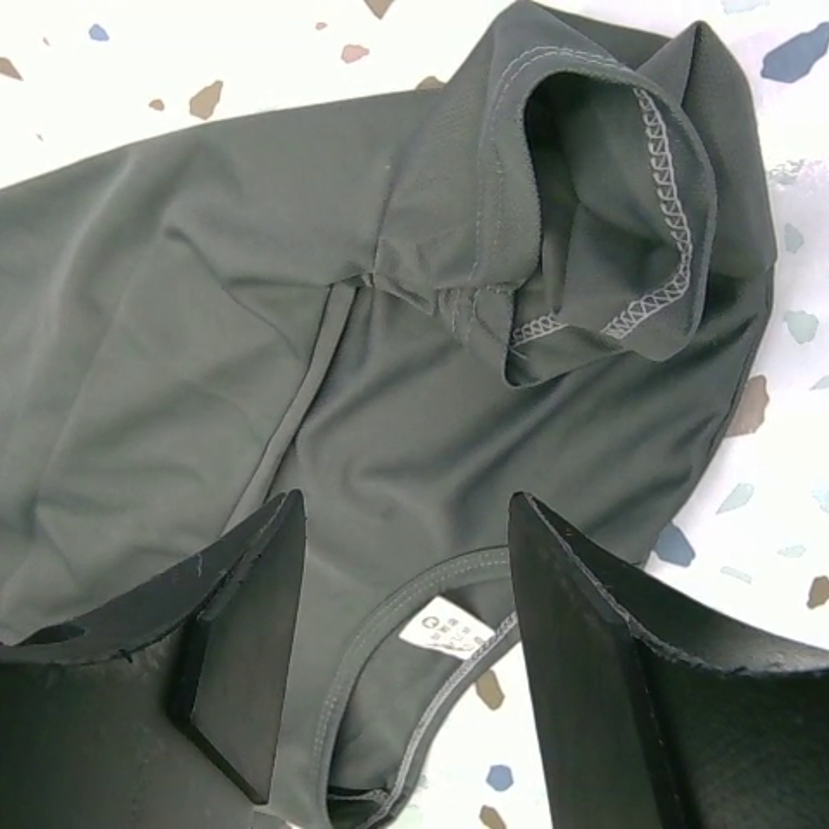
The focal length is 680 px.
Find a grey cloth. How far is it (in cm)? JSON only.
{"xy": [406, 310], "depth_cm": 25.2}
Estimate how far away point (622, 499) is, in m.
0.24
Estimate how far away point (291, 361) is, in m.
0.28
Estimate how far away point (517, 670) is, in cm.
27.8
